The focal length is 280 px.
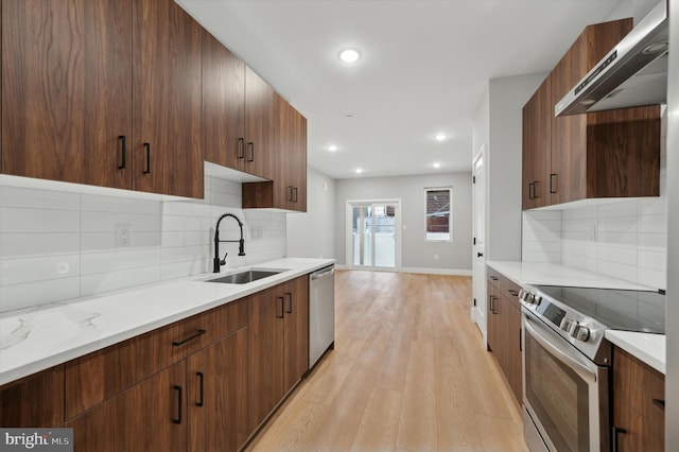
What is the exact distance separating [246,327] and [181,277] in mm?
687

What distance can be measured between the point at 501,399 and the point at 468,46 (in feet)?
8.91

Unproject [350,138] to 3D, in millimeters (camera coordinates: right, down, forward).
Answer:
(185, -1454, 4648)

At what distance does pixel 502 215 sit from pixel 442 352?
146cm

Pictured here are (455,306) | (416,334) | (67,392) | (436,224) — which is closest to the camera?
(67,392)

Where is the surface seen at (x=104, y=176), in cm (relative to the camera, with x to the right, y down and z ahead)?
(-95, -20, 113)

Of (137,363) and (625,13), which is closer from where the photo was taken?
(137,363)

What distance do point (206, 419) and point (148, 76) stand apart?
61.5 inches

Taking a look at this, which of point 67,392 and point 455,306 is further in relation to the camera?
point 455,306

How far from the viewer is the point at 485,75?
2699 millimetres

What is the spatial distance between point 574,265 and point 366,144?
3.51 m

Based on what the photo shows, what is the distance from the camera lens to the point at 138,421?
3.10 feet

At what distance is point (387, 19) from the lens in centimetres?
196

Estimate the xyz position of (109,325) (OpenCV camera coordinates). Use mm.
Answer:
(-763, 330, 930)

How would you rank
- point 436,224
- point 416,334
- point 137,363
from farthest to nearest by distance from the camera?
point 436,224 > point 416,334 > point 137,363

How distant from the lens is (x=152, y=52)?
131 centimetres

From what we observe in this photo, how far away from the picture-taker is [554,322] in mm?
1238

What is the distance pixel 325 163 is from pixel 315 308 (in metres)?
4.55

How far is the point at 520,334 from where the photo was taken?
1763 mm

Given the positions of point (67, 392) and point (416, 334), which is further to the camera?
point (416, 334)

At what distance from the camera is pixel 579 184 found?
1692 millimetres

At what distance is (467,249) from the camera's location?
7.14 meters

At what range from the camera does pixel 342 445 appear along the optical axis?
160 cm
